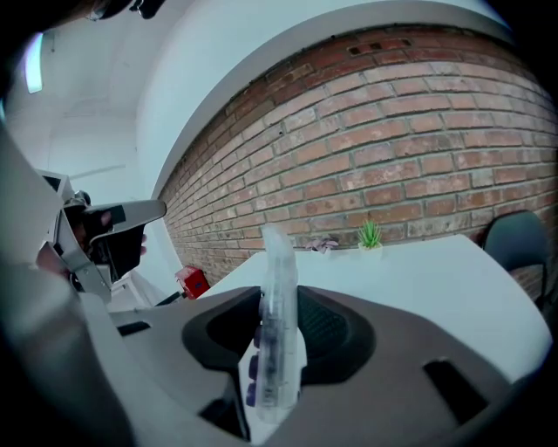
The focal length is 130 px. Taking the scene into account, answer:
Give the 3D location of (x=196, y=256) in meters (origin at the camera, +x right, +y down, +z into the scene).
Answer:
(-0.773, 0.324, 1.097)

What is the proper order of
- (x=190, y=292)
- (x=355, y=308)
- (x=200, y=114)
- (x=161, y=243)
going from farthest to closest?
(x=161, y=243), (x=190, y=292), (x=200, y=114), (x=355, y=308)

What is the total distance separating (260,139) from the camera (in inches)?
17.41

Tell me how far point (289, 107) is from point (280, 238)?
46.0 cm

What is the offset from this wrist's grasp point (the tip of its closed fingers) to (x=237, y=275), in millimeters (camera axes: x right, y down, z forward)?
(-145, 145, 345)

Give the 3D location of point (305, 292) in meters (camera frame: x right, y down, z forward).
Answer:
(0.020, 0.054, 0.093)

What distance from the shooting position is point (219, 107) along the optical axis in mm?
428

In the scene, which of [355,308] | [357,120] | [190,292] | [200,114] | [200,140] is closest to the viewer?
[355,308]

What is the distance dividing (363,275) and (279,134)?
49.0cm

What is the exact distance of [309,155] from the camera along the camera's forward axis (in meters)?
0.378

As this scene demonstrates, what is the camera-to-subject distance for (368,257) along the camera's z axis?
0.292 m

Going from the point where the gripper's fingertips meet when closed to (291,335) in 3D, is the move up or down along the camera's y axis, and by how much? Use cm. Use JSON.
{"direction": "down", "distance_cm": 3.8}

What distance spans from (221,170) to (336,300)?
26.83 inches

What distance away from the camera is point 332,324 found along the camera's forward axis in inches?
2.41

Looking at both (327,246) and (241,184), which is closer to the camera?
(327,246)

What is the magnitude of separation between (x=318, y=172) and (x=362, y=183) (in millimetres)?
132

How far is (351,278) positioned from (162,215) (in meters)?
0.383

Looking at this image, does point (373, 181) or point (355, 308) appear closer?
point (355, 308)

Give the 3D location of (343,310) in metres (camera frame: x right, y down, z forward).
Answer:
(0.036, 0.050, 0.062)

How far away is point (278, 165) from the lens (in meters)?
0.439

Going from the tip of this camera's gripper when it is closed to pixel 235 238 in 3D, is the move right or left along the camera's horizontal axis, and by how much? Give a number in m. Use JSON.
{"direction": "left", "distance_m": 0.225}

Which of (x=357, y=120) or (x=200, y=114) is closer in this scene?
(x=357, y=120)

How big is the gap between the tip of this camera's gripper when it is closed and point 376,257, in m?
0.314

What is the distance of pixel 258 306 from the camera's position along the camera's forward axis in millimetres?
96

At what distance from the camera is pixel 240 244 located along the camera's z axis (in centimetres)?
68.0

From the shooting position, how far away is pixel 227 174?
1.898 ft

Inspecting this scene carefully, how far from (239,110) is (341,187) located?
512 mm
